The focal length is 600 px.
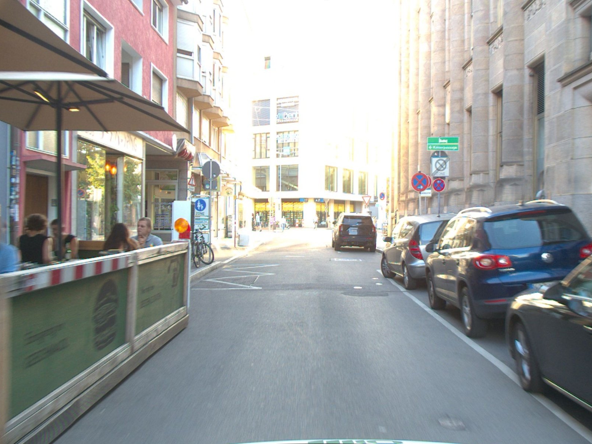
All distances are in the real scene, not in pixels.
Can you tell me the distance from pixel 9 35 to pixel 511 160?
1469cm

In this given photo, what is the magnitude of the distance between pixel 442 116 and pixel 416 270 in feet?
50.9

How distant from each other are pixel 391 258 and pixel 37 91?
10.4m

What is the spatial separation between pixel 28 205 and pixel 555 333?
37.5ft

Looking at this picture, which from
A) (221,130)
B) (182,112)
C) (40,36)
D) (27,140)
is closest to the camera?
(40,36)

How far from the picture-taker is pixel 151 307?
22.7 feet

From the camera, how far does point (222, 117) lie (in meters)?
33.4

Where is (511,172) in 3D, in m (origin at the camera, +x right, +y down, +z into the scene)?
(6.16, -1.35, 16.84)

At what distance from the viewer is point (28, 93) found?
6969 millimetres

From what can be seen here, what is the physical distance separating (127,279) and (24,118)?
3846 millimetres

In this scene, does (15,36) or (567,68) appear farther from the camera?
(567,68)

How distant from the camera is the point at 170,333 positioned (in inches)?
294

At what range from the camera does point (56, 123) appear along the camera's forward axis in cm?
874

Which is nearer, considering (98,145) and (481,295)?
(481,295)

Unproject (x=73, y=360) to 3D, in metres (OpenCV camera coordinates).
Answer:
(-1.69, 1.00, 4.63)

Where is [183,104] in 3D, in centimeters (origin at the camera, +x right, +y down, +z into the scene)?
(-508, -507, 2723)

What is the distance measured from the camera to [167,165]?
27963mm

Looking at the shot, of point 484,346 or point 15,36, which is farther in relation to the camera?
point 484,346

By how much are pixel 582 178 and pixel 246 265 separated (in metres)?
10.8

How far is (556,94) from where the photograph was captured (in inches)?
510

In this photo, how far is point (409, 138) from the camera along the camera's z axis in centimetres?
3382

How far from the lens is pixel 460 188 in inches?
920

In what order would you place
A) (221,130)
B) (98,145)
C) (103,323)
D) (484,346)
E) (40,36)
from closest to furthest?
(40,36) → (103,323) → (484,346) → (98,145) → (221,130)
